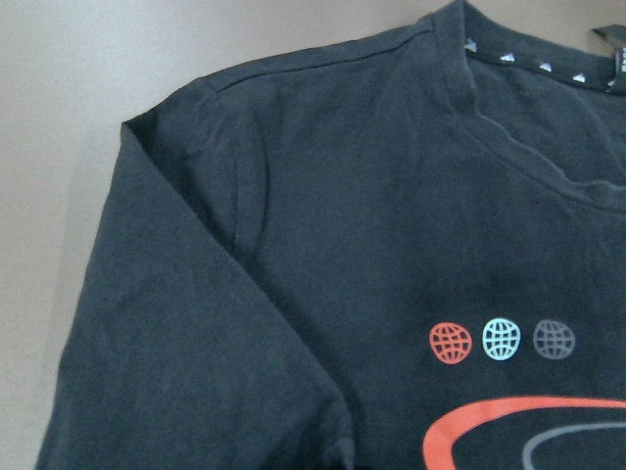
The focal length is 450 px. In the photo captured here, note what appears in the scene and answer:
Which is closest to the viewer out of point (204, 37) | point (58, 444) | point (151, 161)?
point (58, 444)

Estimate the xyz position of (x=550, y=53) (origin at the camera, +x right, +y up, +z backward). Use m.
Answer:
(0.129, 0.101, -0.248)

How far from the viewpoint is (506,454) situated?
174 mm

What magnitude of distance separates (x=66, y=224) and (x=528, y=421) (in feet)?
0.686

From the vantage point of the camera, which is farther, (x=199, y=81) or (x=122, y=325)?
(x=199, y=81)

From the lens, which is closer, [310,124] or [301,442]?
[301,442]

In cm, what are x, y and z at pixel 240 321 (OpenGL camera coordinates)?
(-2.8, -3.2, -17.6)

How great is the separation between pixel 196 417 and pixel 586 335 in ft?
0.539

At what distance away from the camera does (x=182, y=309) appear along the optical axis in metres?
0.176

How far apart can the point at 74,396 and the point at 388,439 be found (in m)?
0.117

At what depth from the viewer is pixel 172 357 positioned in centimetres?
17.1

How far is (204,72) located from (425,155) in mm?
119

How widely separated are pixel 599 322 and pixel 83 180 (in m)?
0.237

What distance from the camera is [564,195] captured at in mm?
217

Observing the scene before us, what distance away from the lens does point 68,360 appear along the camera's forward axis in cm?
17.0

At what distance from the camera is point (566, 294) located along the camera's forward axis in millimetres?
200

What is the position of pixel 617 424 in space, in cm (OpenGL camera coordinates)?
(12.3, -7.6, -18.3)

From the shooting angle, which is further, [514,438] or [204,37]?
[204,37]

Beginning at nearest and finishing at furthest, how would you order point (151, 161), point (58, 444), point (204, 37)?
point (58, 444) → point (151, 161) → point (204, 37)

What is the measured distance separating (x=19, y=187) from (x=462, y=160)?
20.5 cm

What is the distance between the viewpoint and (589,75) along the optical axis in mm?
247

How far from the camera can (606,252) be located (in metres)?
0.210

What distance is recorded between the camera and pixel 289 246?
0.198 metres
